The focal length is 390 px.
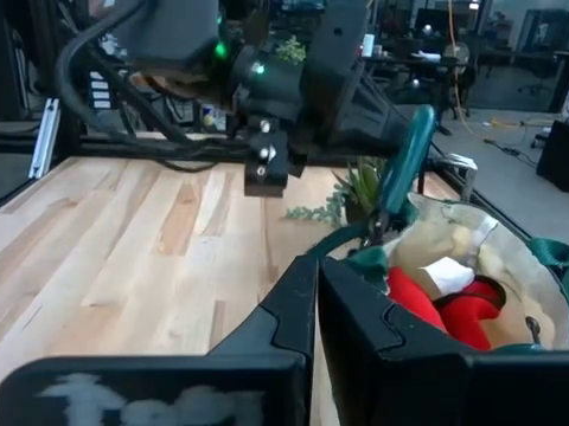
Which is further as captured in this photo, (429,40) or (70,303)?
(429,40)

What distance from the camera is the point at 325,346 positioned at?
0.311 feet

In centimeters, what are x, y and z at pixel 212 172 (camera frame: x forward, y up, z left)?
(71.3, 7.6, 13.2)

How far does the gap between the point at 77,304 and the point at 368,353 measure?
0.39m

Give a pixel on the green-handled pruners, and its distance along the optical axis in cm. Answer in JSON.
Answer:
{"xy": [411, 148], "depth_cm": 26.8}

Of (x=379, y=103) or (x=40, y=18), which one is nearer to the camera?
(x=379, y=103)

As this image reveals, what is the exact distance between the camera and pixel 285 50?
0.30m

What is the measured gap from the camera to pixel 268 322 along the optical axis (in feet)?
0.22

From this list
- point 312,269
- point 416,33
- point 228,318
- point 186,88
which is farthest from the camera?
point 416,33

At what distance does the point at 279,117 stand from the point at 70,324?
0.881 ft

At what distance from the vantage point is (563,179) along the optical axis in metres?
3.43

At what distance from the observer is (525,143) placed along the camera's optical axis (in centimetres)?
440.9

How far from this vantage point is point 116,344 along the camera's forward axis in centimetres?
33.8

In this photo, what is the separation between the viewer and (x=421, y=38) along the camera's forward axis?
389.1 centimetres

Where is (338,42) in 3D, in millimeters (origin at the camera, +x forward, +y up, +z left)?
(238, 106, -34)

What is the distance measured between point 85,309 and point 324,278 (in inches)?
14.04

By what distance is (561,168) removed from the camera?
3.46m

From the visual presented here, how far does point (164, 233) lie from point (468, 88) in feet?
15.66
